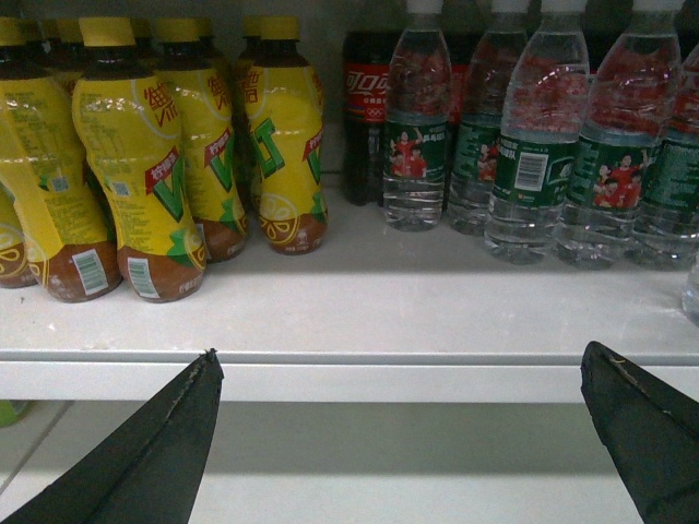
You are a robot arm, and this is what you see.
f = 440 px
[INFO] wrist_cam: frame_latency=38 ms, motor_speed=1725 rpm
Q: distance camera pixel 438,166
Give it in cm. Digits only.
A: 44.7
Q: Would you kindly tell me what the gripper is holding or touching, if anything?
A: The gripper is not holding or touching anything.
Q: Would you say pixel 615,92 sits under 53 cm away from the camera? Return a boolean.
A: True
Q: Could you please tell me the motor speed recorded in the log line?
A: 1725 rpm
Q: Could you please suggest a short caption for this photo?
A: Bottled drinks lined up on a shelf
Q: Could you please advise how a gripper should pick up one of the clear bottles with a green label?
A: Gently, around the middle, kept upright
